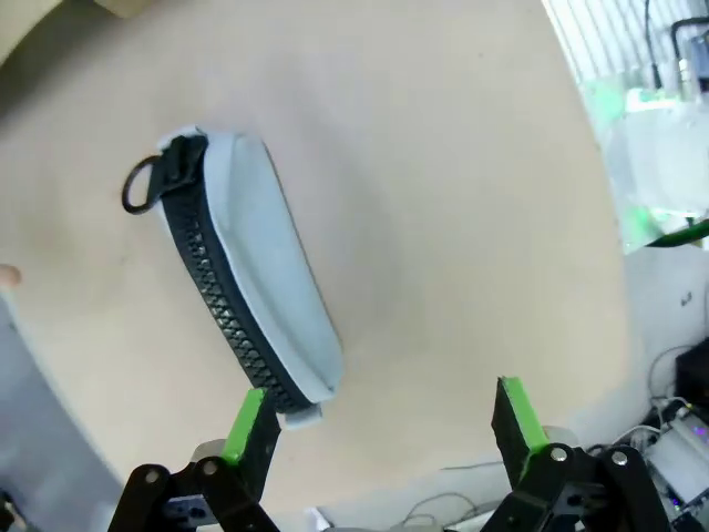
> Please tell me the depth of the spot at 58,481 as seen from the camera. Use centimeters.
~136.9 cm
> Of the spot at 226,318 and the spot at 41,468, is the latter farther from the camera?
yes
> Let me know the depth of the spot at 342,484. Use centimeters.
~38.3 cm
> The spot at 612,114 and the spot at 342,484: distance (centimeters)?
~53.9 cm
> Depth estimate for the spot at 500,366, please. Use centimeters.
~35.3 cm
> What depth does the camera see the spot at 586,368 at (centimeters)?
~35.9 cm
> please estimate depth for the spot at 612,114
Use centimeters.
~40.3 cm
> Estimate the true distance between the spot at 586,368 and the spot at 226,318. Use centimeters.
~34.8 cm
